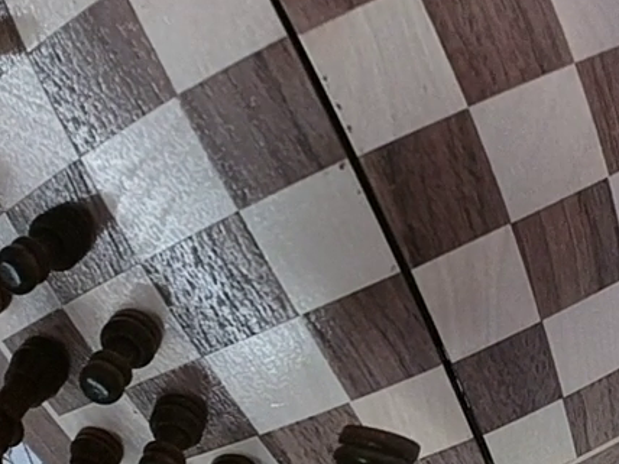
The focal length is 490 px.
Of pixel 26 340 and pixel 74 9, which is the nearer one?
pixel 74 9

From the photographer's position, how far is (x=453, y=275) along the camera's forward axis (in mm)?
118

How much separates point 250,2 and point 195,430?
0.363 feet

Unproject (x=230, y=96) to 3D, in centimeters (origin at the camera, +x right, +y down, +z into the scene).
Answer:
(-1.8, -3.0, 10.7)

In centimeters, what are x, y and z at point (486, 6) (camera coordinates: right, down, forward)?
(3.9, -5.2, 9.9)

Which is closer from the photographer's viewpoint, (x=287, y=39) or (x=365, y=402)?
(x=287, y=39)

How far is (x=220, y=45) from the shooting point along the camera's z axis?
0.104 metres

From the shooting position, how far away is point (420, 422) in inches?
5.23

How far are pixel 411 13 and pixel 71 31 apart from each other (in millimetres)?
79

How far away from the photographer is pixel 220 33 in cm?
10.3

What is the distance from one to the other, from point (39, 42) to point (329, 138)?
7.5cm

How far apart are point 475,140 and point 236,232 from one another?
60 millimetres

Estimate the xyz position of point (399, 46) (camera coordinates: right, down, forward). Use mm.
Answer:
(19, -41, 102)

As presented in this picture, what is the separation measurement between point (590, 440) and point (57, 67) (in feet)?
0.629

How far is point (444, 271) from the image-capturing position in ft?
0.387

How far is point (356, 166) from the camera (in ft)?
0.365

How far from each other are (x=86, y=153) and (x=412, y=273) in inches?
3.37

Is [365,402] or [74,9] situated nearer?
[74,9]

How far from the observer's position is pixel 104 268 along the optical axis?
0.121 m

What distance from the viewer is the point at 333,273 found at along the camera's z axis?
119mm

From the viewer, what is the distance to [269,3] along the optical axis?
10.0 cm
